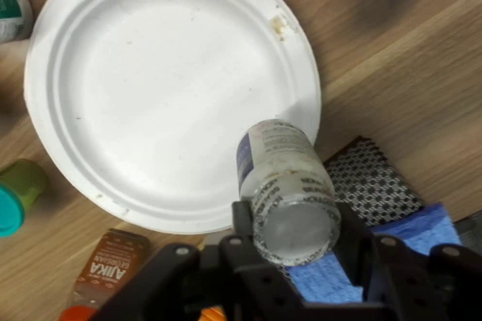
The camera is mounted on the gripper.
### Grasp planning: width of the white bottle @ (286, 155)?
0.038 metres

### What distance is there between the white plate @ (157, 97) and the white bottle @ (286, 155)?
0.150 metres

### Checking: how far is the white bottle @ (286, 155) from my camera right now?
0.165 metres

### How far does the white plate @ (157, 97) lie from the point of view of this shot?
0.279 metres

